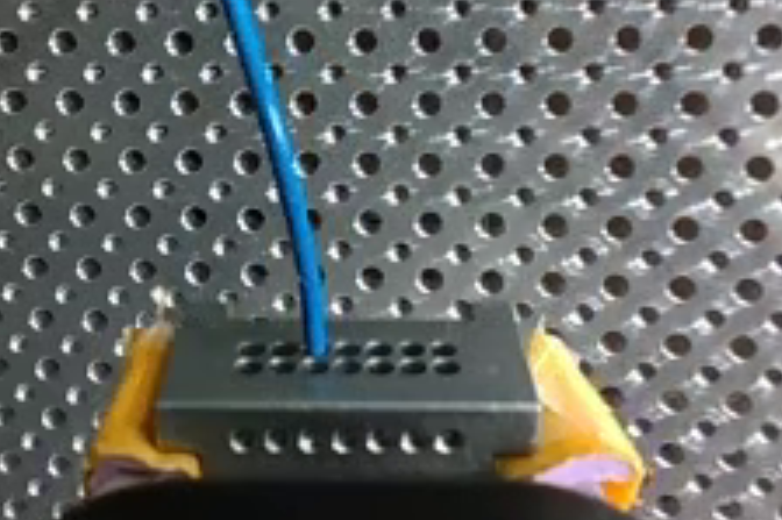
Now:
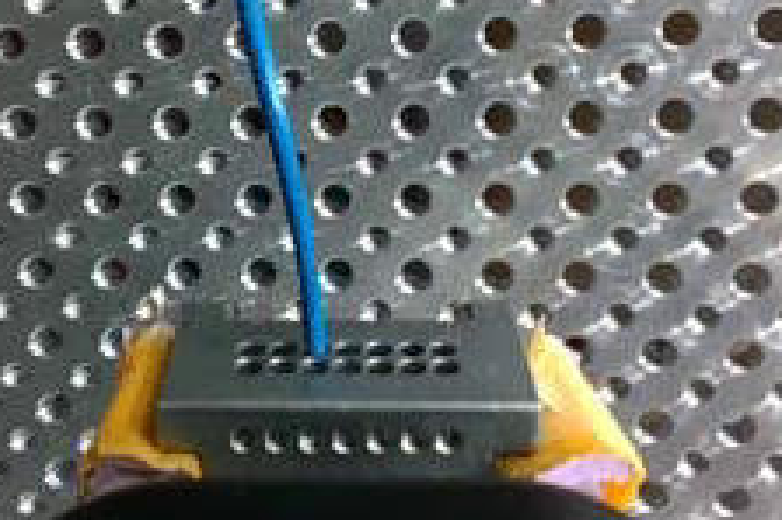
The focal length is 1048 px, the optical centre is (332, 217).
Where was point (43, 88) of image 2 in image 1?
[162, 247]
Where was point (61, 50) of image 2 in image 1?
[177, 222]
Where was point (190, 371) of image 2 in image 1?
on the gripper
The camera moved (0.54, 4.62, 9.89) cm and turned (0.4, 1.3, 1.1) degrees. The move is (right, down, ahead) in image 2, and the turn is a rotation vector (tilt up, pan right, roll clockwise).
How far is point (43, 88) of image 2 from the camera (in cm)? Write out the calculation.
In image 1: (162, 247)
Lens distortion: small
Corrected for the turn = (162, 247) rotated by (-0.4, -1.3, -1.1) degrees = (138, 258)
Parallax in y = 258 − 88 = 170 px
Pixels from centre = 258 − 217 = 41 px
Depth = (focal length × move down − pixels from centre × move ahead) / parallax = (1048 × 4.62 − 41 × 9.89) / 170 = (4841.76 − 405.49) / 170 = 4436.27 / 170 = 26.1 cm
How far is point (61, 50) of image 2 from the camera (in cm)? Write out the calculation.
In image 1: (177, 222)
Lens distortion: small
Corrected for the turn = (177, 222) rotated by (-0.4, -1.3, -1.1) degrees = (153, 233)
Parallax in y = 233 − 50 = 183 px
Pixels from centre = 233 − 217 = 16 px
Depth = (focal length × move down − pixels from centre × move ahead) / parallax = (1048 × 4.62 − 16 × 9.89) / 183 = (4841.76 − 158.24) / 183 = 4683.52 / 183 = 25.6 cm
